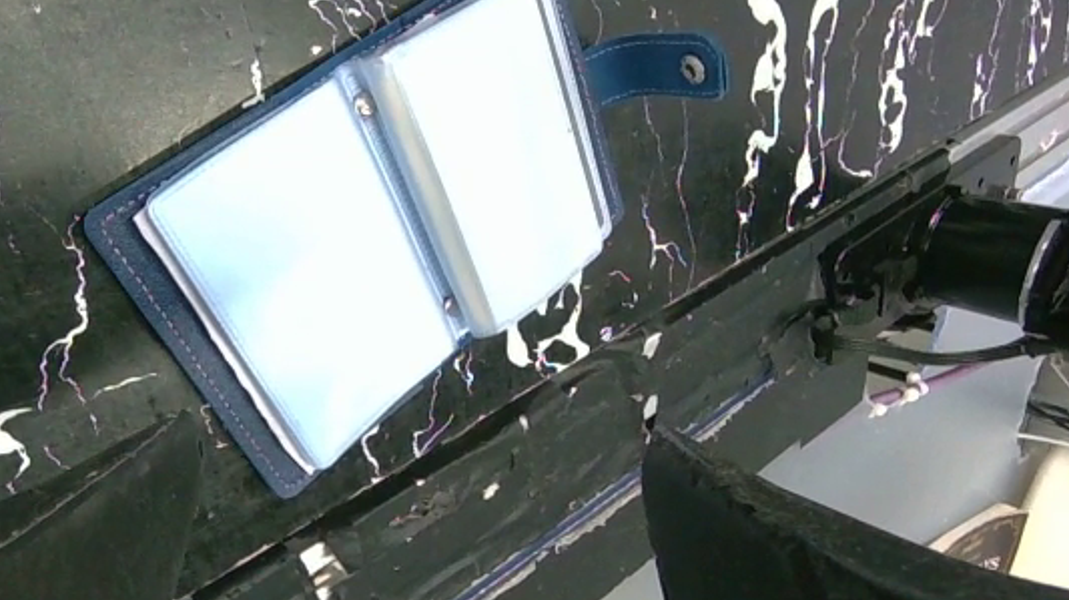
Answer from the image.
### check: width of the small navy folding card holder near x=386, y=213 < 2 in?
Nope.

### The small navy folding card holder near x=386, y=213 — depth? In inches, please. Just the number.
8.9

